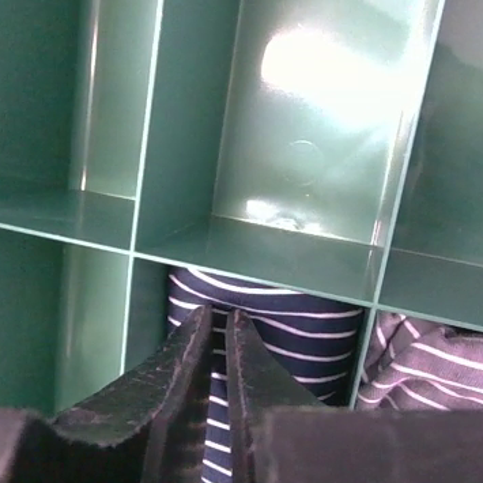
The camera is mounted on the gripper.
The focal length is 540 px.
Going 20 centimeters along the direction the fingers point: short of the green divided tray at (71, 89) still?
no
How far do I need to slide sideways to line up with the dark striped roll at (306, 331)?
right by 2.3 centimeters
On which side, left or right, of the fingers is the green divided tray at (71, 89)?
left
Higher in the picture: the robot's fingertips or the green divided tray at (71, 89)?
the green divided tray at (71, 89)
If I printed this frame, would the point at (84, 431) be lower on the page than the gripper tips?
yes
